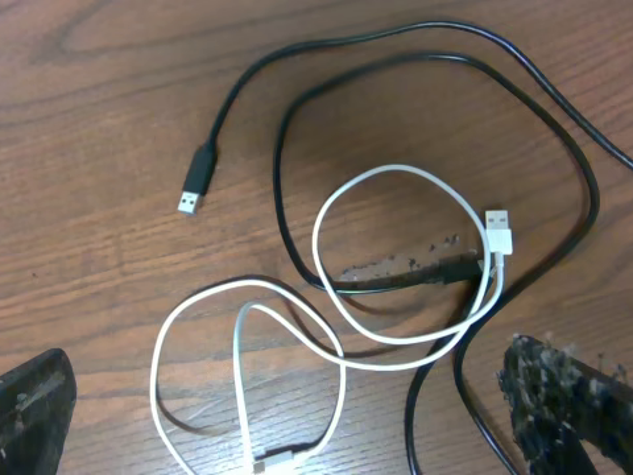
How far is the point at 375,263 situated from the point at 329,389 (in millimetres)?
79

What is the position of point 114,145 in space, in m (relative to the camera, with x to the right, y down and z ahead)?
(-0.131, -0.060, 0.266)

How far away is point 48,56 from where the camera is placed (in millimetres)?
273

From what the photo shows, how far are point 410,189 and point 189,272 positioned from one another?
0.474 ft

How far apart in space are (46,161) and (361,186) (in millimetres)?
205

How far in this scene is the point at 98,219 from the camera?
0.26 m

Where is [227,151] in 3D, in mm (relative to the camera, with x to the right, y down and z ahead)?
(-57, -55, 267)

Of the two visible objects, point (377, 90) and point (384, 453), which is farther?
point (377, 90)

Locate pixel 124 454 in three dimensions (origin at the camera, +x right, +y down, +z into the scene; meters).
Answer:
(-0.114, 0.129, 0.244)

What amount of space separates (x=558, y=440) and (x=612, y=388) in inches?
0.66

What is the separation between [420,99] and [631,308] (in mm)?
171

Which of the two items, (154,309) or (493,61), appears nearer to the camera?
(154,309)

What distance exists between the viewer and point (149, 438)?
24.5 cm

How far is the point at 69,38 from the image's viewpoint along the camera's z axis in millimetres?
274

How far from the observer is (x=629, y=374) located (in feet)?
0.84

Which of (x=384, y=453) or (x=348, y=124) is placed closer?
(x=384, y=453)

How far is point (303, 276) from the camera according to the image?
25.8 cm

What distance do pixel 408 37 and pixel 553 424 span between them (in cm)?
25.4

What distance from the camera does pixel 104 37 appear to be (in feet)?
0.90

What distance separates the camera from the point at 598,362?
256mm

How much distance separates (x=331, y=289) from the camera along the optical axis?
0.834 feet
